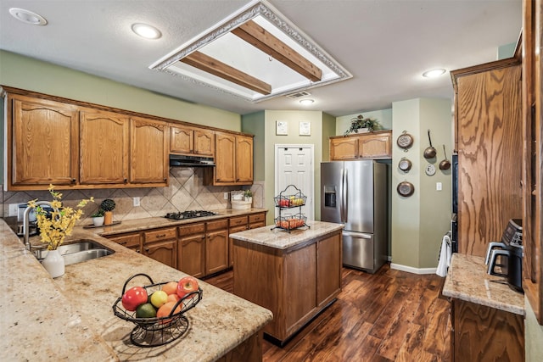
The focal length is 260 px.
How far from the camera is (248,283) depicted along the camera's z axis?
237 centimetres

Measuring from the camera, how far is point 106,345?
0.63 meters

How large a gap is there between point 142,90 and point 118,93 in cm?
32

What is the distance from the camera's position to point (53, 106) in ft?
8.13

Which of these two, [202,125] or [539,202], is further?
[202,125]

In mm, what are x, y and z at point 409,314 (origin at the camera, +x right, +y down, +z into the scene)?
(1418, 1370, 2637)

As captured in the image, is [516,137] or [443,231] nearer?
[516,137]

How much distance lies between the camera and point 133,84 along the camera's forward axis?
10.6ft

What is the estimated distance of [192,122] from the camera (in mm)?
4004

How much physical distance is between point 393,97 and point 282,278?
3.17 m

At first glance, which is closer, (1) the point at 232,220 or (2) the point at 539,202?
(2) the point at 539,202

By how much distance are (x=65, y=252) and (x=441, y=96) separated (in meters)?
4.76

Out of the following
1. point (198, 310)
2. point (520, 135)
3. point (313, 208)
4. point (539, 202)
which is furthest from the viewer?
point (313, 208)

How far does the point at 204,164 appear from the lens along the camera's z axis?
3785mm

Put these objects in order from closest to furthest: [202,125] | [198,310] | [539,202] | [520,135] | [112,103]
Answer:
[539,202] < [198,310] < [520,135] < [112,103] < [202,125]

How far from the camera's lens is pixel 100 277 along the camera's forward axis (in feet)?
4.53

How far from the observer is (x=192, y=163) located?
143 inches

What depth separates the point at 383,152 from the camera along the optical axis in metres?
4.21

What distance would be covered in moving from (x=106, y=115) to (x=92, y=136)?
11.2 inches

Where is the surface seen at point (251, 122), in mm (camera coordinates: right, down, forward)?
(-363, -1066, 4668)

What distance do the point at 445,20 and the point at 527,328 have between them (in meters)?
2.06

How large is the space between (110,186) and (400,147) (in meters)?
3.98

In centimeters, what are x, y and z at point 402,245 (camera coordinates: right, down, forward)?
(201, 99, 393)
